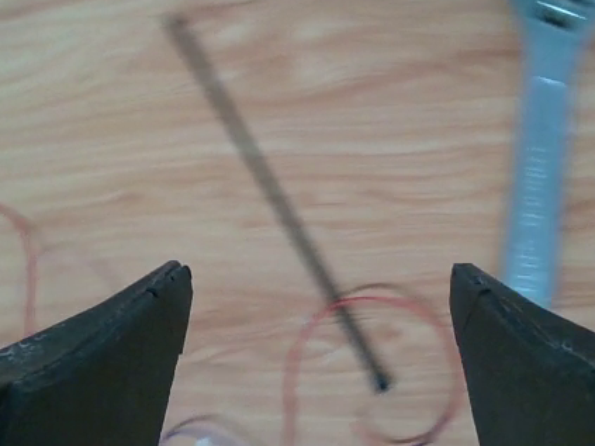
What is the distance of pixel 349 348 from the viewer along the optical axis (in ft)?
0.98

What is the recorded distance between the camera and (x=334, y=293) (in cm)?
30.0

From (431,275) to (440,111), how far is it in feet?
0.28

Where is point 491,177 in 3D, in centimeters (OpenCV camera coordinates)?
(9.8, -2.3, 27.0)

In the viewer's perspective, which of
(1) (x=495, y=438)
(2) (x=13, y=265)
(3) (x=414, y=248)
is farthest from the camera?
(2) (x=13, y=265)

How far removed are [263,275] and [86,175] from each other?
13.6 centimetres

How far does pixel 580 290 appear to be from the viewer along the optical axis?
10.15 inches

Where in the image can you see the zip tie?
(277, 200)

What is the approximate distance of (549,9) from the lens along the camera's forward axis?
249 mm

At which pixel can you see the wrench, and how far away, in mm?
[545,151], 255 mm

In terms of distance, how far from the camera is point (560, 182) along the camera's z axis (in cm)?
25.4

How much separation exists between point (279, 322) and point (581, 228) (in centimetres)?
16.5

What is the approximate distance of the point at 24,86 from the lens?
36.8 cm

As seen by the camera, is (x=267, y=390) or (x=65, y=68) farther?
(x=65, y=68)

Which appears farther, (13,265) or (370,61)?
(13,265)

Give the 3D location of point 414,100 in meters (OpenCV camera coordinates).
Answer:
(0.061, -0.064, 0.282)

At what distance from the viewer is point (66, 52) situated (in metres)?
0.36

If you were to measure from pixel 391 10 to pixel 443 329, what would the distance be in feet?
0.56

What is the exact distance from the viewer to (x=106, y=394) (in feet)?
0.31
